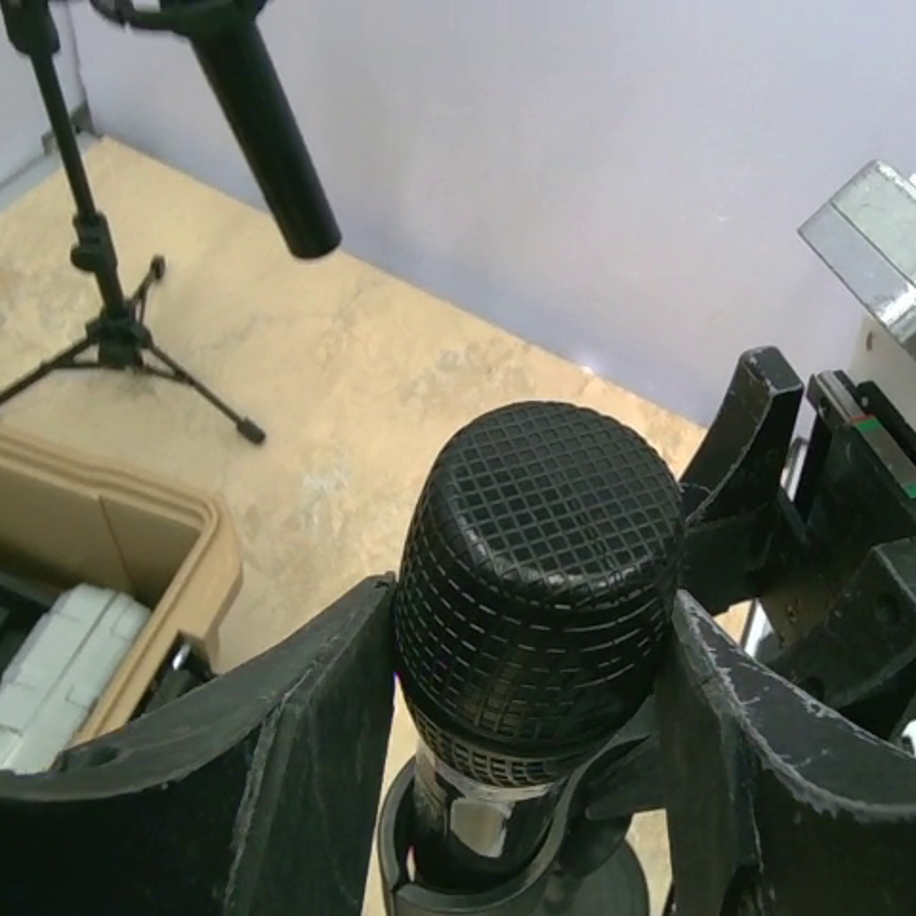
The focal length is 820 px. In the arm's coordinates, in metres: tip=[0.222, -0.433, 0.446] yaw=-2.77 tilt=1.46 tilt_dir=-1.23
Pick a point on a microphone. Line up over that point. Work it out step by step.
Microphone: at (535, 590)
Spot straight below the gripper: (529, 599)
Offset right in the picture ≈ -0.008 m
Offset up in the picture ≈ -0.020 m
Picture right, in the arm's axes = (cos(yaw), sin(yaw)) = (cos(-2.77), sin(-2.77)) = (-0.932, -0.363)
Picture up, in the arm's axes = (-sin(yaw), cos(yaw)) = (0.363, -0.932)
Move = offset right × picture right + offset up × picture up = -0.008 × (-0.932, -0.363) + (-0.020) × (0.363, -0.932) = (0.000, 0.022) m
Goal = tip + move = (0.222, -0.433) + (0.000, 0.022) = (0.222, -0.411) m
Distance to move = √(0.000² + 0.022²) = 0.022 m
Already lined up (within 0.02 m)? 0.022 ≥ 0.02, so no
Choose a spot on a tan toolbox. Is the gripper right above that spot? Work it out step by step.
Tan toolbox: at (75, 520)
Spot straight below the gripper: (529, 599)
Offset right in the picture ≈ -0.192 m
Offset up in the picture ≈ 0.161 m
Picture right, in the arm's axes = (cos(yaw), sin(yaw)) = (cos(-2.77), sin(-2.77)) = (-0.932, -0.363)
Picture up, in the arm's axes = (-sin(yaw), cos(yaw)) = (0.363, -0.932)
Move = offset right × picture right + offset up × picture up = -0.192 × (-0.932, -0.363) + 0.161 × (0.363, -0.932) = (0.237, -0.080) m
Goal = tip + move = (0.222, -0.433) + (0.237, -0.080) = (0.459, -0.513) m
Distance to move = √(0.237² + (-0.080)²) = 0.250 m
Lined up (within 0.02 m)? 0.250 ≥ 0.02, so no
